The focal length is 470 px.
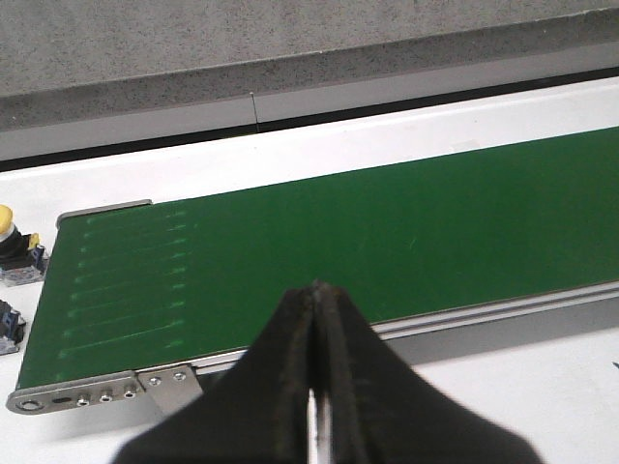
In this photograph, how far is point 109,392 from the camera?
303 millimetres

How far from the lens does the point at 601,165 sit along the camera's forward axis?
397 millimetres

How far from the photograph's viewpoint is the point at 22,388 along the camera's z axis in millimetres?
299

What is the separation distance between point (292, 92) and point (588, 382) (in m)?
0.396

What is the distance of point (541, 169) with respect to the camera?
399 mm

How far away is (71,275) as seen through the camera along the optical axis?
0.358 metres

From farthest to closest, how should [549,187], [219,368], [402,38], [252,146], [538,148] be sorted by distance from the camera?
1. [252,146]
2. [402,38]
3. [538,148]
4. [549,187]
5. [219,368]

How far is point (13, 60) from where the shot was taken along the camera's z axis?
0.536 m

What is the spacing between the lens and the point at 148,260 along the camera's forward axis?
0.363 m

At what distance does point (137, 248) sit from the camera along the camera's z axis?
1.222 feet

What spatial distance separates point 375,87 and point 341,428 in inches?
20.84

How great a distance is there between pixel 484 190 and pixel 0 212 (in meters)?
0.403

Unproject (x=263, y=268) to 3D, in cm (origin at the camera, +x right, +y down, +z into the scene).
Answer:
(-3.5, 4.3, 35.1)

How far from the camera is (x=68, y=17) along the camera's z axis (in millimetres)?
606

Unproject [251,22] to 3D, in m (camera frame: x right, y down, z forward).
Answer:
(-0.069, -0.222, 0.564)

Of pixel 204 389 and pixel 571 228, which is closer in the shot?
pixel 204 389

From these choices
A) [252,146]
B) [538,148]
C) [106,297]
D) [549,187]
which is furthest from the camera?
[252,146]

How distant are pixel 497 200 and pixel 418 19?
10.40 inches

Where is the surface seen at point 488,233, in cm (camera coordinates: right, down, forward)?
(13.4, 1.7, 35.7)

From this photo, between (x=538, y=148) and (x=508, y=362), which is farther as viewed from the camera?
(x=538, y=148)

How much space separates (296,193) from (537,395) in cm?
23.4

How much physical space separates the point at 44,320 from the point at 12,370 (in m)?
0.090
